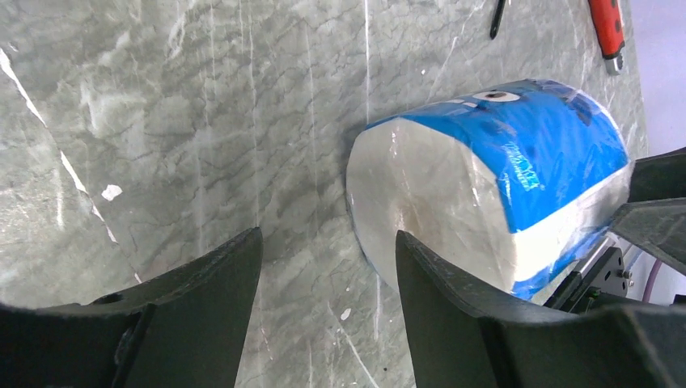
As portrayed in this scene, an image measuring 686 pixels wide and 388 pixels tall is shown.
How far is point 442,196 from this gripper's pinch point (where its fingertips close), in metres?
0.05

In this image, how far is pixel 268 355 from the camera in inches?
7.47

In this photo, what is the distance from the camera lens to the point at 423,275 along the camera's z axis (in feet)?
0.34

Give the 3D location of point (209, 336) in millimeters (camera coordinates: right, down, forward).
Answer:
(-34, 37, 90)

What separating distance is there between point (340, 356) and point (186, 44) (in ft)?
0.63

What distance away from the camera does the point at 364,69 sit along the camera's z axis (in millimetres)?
218

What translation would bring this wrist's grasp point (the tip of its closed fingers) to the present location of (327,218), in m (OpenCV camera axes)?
(-0.003, -0.004, 0.058)

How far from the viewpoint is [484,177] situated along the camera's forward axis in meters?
0.13

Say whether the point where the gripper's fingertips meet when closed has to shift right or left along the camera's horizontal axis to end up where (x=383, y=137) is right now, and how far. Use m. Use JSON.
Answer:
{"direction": "right", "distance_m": 0.027}

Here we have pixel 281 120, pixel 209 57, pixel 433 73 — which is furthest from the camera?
pixel 433 73

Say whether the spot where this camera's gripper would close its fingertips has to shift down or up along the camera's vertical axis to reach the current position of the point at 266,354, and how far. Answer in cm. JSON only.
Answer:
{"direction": "down", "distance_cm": 6.9}

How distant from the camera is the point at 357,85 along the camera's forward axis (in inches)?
8.47

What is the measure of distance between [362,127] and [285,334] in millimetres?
130

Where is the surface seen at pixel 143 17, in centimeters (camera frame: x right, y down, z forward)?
(-8.8, -7.9, 15.3)

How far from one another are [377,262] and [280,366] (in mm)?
80

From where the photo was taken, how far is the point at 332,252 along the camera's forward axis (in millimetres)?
209

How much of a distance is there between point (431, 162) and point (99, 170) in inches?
5.54

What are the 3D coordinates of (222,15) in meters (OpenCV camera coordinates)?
(-0.059, -0.089, 0.171)

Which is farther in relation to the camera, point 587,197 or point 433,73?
point 433,73

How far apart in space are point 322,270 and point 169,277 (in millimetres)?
123

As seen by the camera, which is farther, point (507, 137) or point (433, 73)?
point (433, 73)

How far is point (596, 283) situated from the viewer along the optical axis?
38.6 centimetres

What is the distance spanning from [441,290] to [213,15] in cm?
16.4

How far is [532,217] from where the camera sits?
0.13 m

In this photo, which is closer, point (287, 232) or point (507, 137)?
point (507, 137)

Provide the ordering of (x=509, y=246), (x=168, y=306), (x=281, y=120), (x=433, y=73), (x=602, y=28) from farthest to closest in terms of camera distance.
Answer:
(x=602, y=28) > (x=433, y=73) > (x=281, y=120) > (x=509, y=246) > (x=168, y=306)

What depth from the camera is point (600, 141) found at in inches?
6.14
